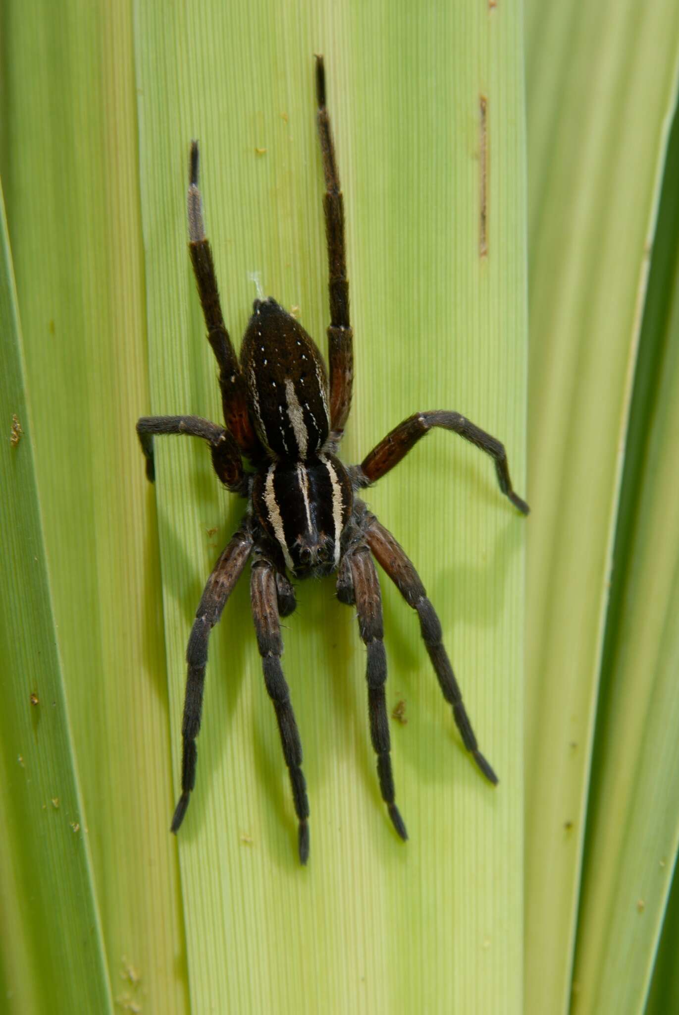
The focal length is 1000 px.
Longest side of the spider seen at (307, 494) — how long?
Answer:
0.058 meters.
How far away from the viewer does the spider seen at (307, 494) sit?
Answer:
0.074 meters.
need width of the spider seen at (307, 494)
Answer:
0.026 meters.
